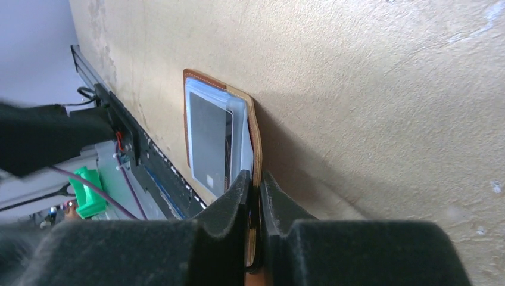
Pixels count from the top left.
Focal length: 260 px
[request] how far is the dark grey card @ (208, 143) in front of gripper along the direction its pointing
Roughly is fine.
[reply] 6 cm
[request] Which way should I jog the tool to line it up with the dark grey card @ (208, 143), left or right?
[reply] left
